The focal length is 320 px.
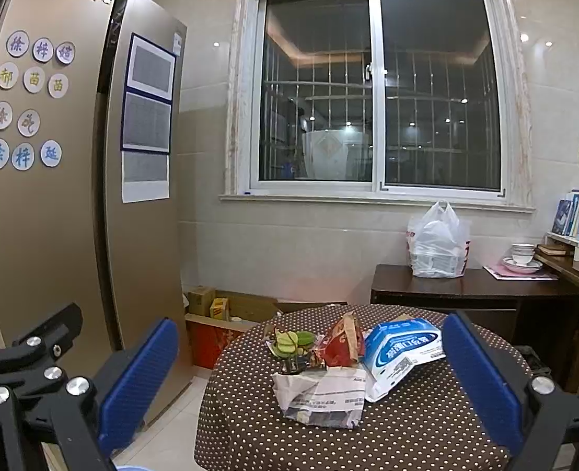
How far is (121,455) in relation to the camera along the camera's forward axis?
890 millimetres

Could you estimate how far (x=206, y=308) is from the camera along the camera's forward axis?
1598 millimetres

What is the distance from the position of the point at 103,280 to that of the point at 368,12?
180.7cm

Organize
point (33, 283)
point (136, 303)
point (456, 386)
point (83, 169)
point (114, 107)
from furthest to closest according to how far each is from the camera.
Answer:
point (136, 303) → point (114, 107) → point (83, 169) → point (33, 283) → point (456, 386)

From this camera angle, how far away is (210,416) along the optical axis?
46.4 cm

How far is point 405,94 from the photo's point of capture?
144.4 cm

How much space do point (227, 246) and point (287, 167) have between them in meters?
0.537

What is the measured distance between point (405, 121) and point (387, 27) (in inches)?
21.62

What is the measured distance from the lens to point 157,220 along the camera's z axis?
1.217m

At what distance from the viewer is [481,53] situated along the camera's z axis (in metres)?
1.273

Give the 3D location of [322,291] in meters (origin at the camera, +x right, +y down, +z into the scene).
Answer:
(0.161, 0.282, 1.587)

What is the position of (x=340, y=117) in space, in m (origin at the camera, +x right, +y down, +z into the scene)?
(0.264, -0.615, 1.584)

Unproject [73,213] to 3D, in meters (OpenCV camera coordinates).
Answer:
(-0.651, -0.061, 0.812)

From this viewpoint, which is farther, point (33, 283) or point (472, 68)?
point (472, 68)

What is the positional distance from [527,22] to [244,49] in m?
1.581

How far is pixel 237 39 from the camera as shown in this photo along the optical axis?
1.542 m

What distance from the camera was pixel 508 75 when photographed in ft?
3.911

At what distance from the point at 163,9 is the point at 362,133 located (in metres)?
1.136

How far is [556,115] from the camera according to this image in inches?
43.28

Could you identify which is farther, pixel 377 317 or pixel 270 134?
pixel 270 134

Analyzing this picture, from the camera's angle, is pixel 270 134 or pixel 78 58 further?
pixel 270 134

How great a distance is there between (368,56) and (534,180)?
3.489ft

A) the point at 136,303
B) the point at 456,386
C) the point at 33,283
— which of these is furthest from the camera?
the point at 136,303
